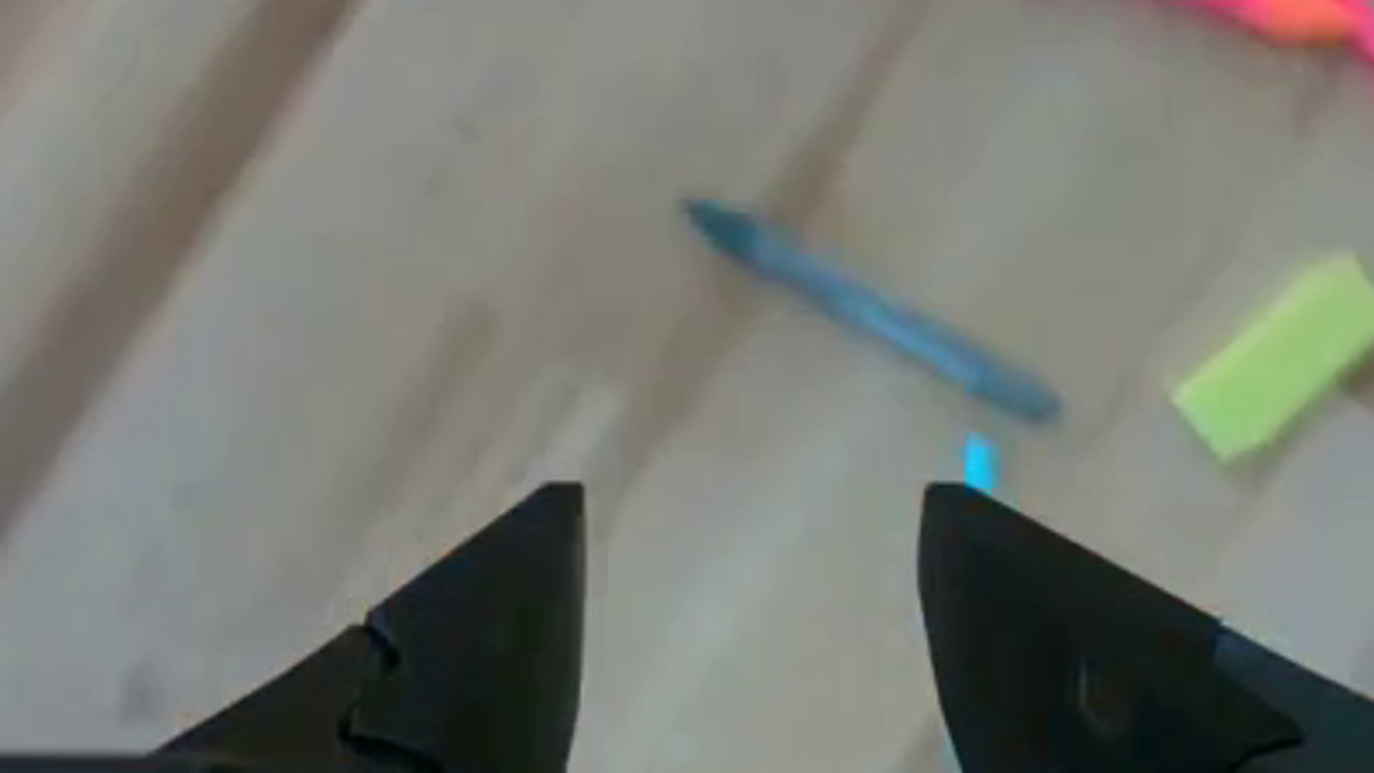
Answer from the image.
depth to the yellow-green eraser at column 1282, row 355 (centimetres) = 24.4
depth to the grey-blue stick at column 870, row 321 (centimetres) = 23.2
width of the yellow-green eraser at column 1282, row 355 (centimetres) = 2.4
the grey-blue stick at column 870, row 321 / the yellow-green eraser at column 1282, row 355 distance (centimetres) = 9.4
